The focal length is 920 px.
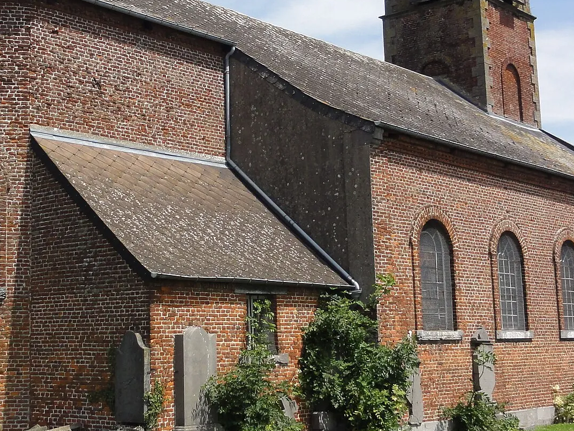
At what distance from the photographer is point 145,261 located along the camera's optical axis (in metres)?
12.8

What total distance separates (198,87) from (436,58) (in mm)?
12070

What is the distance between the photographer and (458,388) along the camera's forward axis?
1827 centimetres

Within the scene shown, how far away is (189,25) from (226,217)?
14.5ft

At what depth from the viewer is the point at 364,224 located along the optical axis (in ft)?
55.2

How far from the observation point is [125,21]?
16609mm

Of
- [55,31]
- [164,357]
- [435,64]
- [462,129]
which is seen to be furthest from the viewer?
[435,64]

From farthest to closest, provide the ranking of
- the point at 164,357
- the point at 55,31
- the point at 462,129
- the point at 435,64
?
1. the point at 435,64
2. the point at 462,129
3. the point at 55,31
4. the point at 164,357

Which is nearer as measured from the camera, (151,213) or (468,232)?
(151,213)

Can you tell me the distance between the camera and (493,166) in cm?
2070

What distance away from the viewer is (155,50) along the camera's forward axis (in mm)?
17199

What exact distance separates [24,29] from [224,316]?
5825 mm

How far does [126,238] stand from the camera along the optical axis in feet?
43.6

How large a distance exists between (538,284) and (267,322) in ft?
30.6

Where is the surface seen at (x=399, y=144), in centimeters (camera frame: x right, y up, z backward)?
(215, 137, -1778)

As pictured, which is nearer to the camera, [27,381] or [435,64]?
[27,381]

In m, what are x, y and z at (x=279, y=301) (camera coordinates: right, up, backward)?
(-0.12, -1.37, -14.93)

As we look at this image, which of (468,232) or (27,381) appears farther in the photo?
(468,232)

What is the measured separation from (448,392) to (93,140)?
8223mm

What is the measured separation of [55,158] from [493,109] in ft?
53.2

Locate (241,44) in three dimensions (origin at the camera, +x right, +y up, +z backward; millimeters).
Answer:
(-964, 3649, -19518)

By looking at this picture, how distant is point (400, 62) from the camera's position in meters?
28.6

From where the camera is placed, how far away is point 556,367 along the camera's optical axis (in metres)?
21.6
